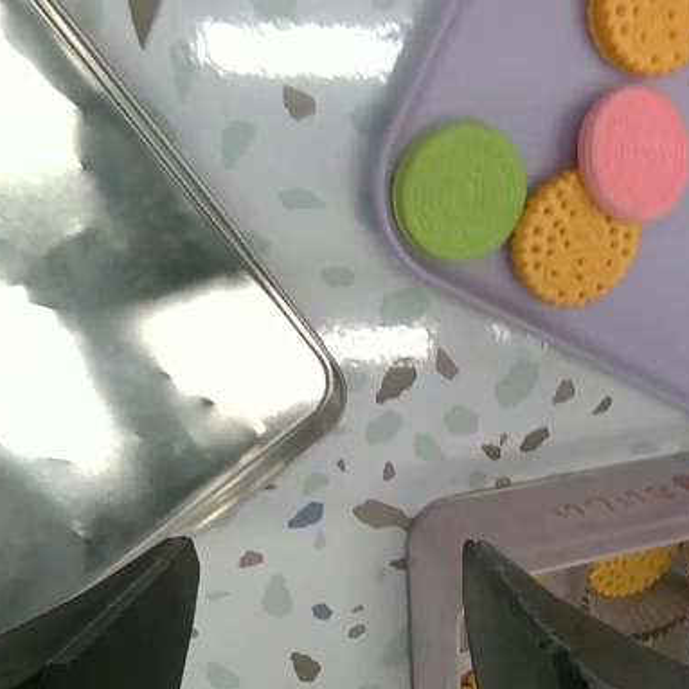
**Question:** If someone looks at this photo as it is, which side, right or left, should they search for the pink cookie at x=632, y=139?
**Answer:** right

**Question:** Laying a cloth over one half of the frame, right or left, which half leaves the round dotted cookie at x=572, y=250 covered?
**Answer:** right

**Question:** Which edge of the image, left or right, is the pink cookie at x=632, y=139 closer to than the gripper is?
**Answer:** right

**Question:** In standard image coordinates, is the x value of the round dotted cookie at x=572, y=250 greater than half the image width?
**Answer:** yes

